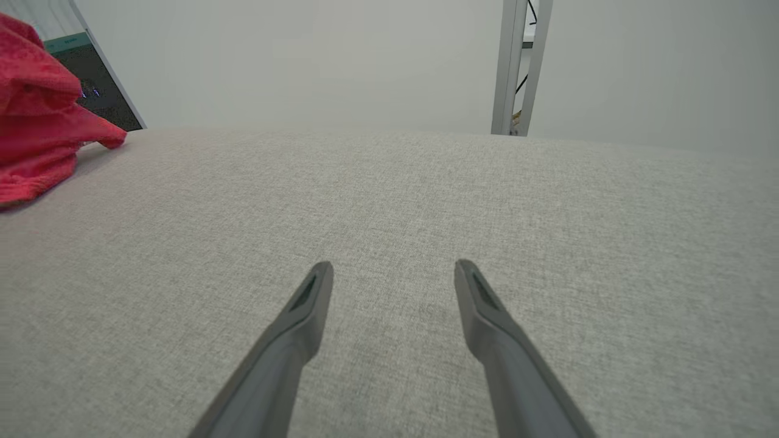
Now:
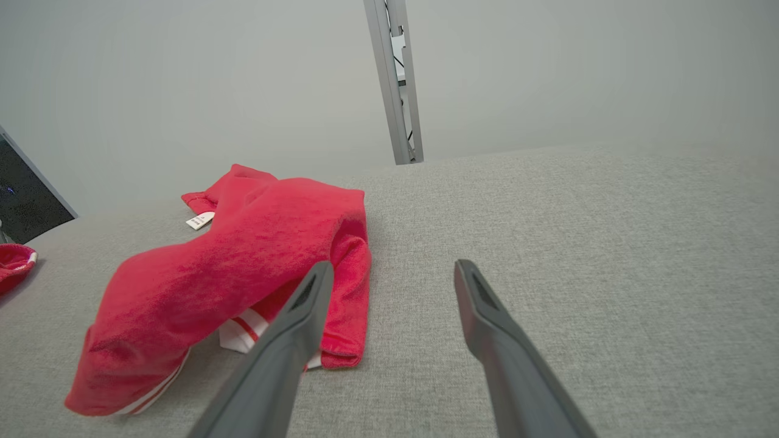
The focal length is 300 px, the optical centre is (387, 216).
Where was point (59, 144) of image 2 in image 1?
[135, 47]
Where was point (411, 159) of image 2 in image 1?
[510, 134]
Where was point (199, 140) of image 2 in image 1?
[273, 67]
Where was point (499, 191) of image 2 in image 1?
[705, 215]
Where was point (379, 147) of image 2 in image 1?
[474, 111]
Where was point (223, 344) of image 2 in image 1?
hidden
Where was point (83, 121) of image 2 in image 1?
[160, 26]
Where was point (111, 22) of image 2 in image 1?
out of view
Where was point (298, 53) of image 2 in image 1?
out of view
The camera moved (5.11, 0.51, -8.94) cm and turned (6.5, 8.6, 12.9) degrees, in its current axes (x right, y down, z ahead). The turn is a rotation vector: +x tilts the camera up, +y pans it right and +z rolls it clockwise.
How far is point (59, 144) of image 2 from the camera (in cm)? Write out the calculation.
Same point in image 1: (135, 47)
Lens distortion: too large to triangulate
Estimated depth ≈ 68.3 cm
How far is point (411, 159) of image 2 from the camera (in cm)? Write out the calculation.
Same point in image 1: (510, 134)
Lens distortion: small
Corrected for the turn = (510, 134) rotated by (-6.5, -8.6, -12.9) degrees = (442, 154)
Shift in x = 442 - 411 = 31 px
Pixels from centre = 442 - 387 = 55 px
Depth = (focal length × move right - pixels from centre × move ahead) / shift = (300 × 5.11 - 55 × (-8.94)) / 31 = (1533 - (-491.7)) / 31 = 2024.7 / 31 = 65.3 cm
